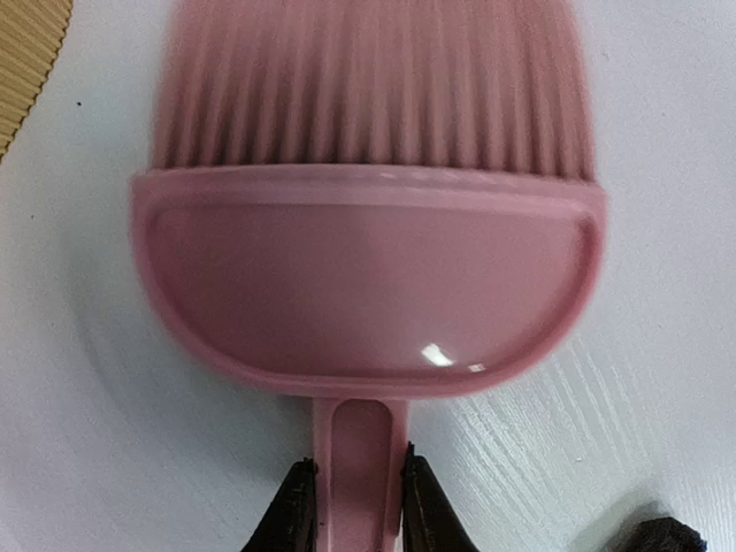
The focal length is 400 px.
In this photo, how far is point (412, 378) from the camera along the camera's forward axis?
92 millimetres

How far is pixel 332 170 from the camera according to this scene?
0.090 m

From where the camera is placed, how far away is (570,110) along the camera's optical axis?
93mm

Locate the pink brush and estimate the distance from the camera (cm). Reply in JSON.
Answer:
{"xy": [368, 277], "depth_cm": 9.1}

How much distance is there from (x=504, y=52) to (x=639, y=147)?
4.9 centimetres

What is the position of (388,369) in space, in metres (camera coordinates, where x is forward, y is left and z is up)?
(0.091, -0.007, -0.022)

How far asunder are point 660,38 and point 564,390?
124 mm

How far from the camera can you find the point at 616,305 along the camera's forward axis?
3.66 inches

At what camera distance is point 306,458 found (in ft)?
0.310

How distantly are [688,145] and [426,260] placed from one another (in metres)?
0.099

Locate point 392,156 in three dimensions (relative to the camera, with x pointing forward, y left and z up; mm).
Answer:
(95, -8, 30)

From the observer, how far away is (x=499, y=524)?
94mm

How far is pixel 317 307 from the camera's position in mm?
91

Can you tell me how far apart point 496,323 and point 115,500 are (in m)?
0.127

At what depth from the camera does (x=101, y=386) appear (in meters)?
0.096
